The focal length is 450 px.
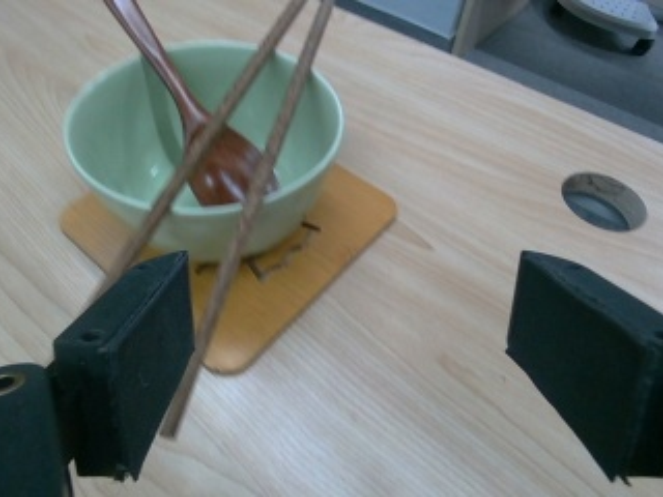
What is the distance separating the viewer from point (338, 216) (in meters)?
0.253

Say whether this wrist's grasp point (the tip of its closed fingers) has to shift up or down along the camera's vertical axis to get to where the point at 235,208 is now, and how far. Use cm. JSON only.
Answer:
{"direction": "up", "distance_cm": 2.1}

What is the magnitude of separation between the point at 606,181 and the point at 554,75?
1.388 m

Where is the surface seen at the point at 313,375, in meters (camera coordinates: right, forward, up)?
(-0.008, 0.199, -0.057)

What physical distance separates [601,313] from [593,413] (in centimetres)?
1.7

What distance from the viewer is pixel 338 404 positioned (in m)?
0.193

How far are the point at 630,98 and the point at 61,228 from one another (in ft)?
5.422

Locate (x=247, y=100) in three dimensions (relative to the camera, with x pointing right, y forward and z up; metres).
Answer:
(-0.047, 0.248, 0.082)

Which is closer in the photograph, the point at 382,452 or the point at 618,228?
the point at 382,452

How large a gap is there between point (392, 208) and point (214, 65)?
125 millimetres

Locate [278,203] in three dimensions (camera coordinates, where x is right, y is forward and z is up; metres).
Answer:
(-0.021, 0.174, 0.017)

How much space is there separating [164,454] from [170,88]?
16.8cm

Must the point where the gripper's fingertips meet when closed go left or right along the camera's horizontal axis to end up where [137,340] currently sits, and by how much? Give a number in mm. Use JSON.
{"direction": "left", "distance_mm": 35}

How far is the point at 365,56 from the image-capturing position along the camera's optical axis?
1.189 feet

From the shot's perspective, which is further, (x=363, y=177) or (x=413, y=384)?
(x=363, y=177)

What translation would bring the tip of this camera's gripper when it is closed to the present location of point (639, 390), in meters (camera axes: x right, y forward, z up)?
(0.041, -0.044, -0.015)

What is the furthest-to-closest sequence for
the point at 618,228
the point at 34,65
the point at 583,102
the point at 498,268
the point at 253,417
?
the point at 583,102 → the point at 34,65 → the point at 618,228 → the point at 498,268 → the point at 253,417

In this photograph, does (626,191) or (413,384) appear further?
(626,191)

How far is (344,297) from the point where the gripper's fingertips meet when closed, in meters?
0.114

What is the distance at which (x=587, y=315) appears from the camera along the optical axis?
77 mm

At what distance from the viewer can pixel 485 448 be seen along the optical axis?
0.187m

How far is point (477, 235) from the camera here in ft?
0.843

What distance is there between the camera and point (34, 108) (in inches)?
11.68

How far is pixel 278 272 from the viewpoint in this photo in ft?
0.743

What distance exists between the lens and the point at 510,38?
1.593 metres

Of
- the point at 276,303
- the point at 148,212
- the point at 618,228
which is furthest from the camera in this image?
the point at 618,228

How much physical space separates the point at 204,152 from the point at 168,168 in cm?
6.4
